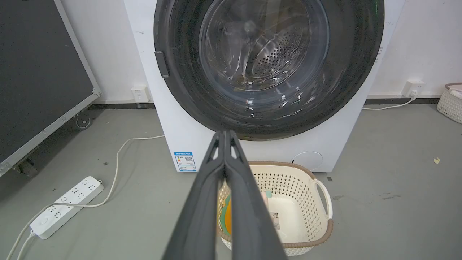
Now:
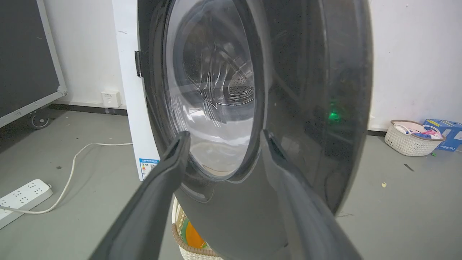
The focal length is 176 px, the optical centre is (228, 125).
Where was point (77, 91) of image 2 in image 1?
[109, 91]
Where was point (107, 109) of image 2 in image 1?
[138, 105]
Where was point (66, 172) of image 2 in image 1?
[112, 167]
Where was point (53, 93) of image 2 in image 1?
[89, 95]
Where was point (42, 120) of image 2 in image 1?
[84, 121]
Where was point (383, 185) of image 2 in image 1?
[436, 161]
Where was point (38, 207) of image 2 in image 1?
[93, 201]
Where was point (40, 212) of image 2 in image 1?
[96, 205]
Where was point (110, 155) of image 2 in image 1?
[148, 149]
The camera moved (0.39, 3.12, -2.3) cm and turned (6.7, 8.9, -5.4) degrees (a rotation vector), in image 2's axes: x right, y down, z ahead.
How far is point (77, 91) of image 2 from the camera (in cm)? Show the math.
Same point in image 1: (109, 91)
Lens distortion: too large to triangulate
Depth by eye ≈ 106.3 cm
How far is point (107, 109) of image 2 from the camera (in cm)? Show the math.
Same point in image 1: (138, 105)
Lens distortion: small
Without the rotation = (138, 105) rotated by (-6.7, -8.9, 5.4) degrees = (103, 114)
Disparity in y = 114 − 109 = 5 px, too small to triangulate
Depth by eye ≈ 112.5 cm
